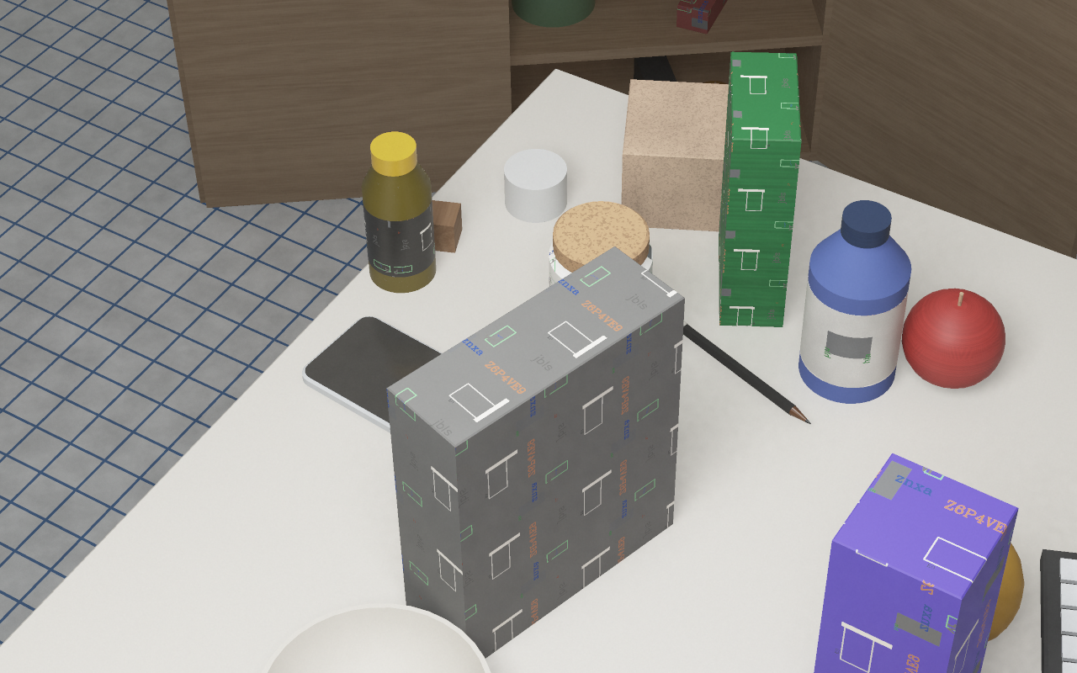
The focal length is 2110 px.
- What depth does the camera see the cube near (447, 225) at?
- around 145 cm
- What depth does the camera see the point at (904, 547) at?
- around 104 cm
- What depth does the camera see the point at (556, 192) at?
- around 148 cm
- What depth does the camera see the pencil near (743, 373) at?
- around 137 cm
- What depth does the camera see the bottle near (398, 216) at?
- around 139 cm
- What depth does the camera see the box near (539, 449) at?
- around 114 cm
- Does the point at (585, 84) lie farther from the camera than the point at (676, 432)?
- yes
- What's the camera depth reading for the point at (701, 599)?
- around 125 cm
